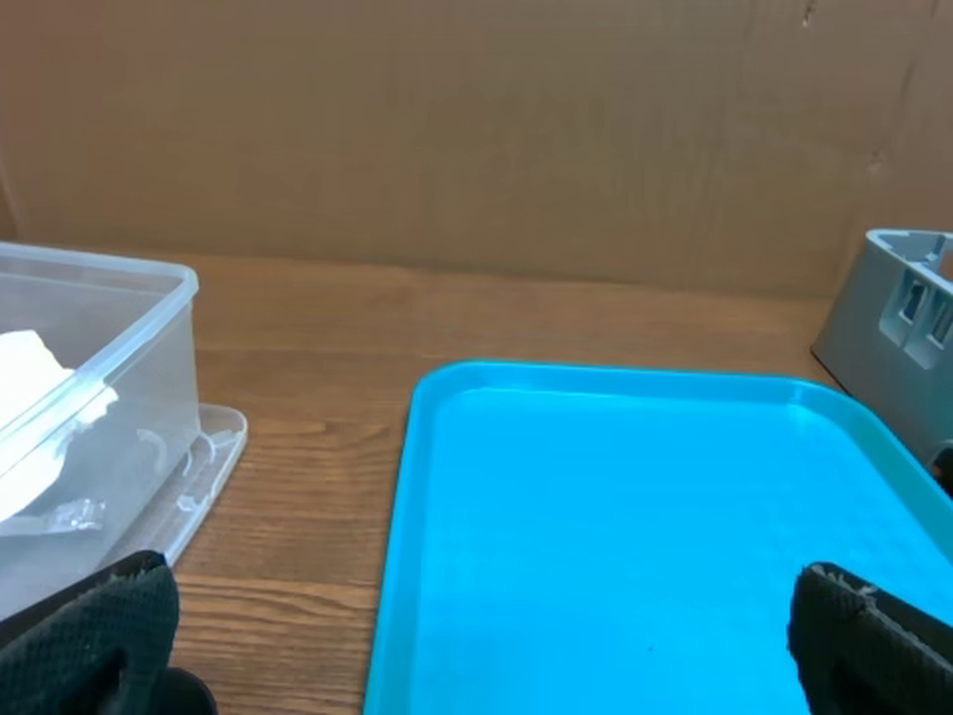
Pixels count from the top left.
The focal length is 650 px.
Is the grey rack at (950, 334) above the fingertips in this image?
Yes.
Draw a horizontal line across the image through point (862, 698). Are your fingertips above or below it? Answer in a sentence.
In the image, the fingertips are above point (862, 698).
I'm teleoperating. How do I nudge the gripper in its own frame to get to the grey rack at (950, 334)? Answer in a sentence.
In the end effector's own frame, reaching the grey rack at (950, 334) takes a move of 28.2 cm right, 8.6 cm down and 28.6 cm forward.
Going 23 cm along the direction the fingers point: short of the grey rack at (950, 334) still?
yes
